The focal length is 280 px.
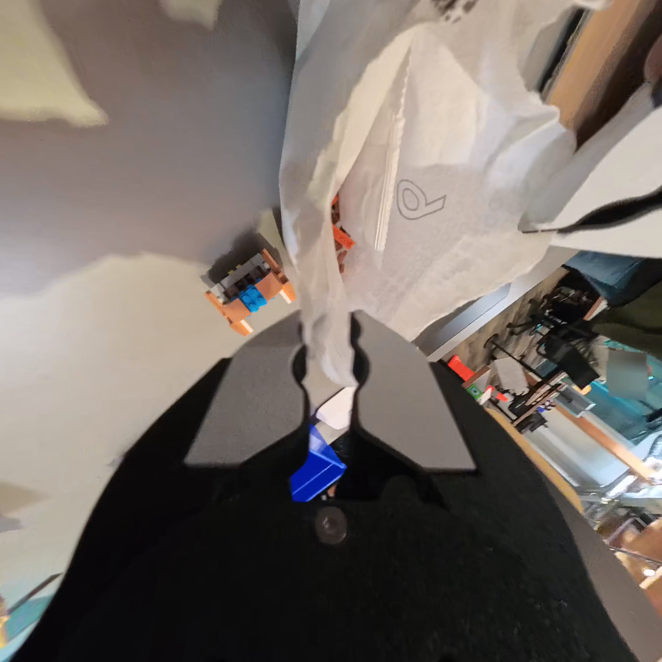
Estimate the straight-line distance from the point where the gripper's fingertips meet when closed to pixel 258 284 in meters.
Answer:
0.098

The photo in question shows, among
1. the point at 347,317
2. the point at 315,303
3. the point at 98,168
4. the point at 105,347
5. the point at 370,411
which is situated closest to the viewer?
the point at 370,411

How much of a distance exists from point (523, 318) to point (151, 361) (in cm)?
461.4

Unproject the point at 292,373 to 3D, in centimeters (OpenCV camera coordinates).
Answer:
(-1.2, 1.4, 9.1)

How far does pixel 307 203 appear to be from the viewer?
12.0 cm

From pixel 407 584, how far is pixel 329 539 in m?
0.015

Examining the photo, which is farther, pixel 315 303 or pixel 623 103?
pixel 623 103

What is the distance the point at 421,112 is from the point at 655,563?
260.05 inches

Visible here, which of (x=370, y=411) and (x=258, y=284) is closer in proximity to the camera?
(x=370, y=411)

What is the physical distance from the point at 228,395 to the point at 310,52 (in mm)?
192

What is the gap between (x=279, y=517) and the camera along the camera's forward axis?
0.167ft

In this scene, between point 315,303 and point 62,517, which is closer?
point 315,303

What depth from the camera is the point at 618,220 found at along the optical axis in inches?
4.06

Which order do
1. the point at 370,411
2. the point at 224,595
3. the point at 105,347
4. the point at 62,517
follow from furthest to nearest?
the point at 62,517 → the point at 105,347 → the point at 370,411 → the point at 224,595

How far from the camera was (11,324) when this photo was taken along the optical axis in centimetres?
19.4

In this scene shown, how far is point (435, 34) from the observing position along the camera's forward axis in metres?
0.126

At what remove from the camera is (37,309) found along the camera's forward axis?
0.645 feet

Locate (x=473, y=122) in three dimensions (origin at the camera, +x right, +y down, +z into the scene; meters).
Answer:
(0.069, -0.101, 0.134)

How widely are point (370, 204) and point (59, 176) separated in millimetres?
181

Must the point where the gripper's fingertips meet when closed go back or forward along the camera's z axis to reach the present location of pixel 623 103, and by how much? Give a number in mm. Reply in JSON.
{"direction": "forward", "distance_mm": 243}

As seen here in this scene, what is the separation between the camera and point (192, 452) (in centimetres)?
6.5

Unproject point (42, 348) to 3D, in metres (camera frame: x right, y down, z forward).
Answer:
(-0.222, 0.013, 0.214)

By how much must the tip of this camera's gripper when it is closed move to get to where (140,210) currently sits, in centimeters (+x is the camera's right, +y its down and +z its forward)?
(-13.0, -7.5, 4.6)

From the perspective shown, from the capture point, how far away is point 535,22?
23.7 cm

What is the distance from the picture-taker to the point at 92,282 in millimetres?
204

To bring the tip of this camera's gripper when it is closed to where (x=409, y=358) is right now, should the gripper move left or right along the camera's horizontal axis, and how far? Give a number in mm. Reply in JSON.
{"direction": "right", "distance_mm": 28}

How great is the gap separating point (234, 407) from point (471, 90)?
0.566 ft
